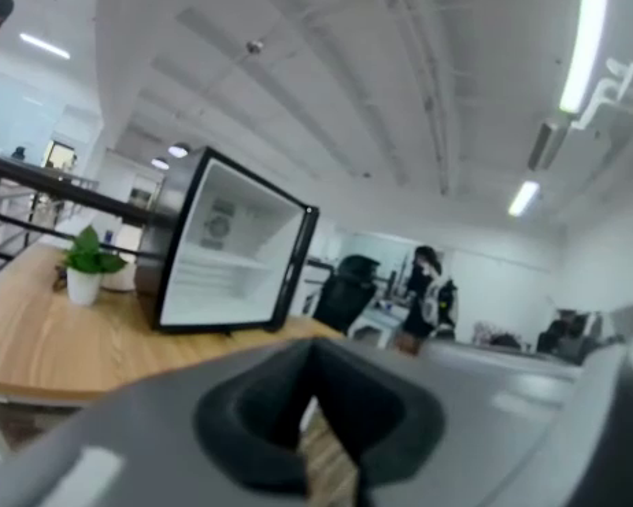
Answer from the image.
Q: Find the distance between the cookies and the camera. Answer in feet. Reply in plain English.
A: I can't spot any cookies.
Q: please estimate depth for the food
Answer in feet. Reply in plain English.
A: The camera can't see the food from here.
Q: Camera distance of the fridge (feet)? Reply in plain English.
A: The camera sees the fridge at a depth of 2.4 feet.
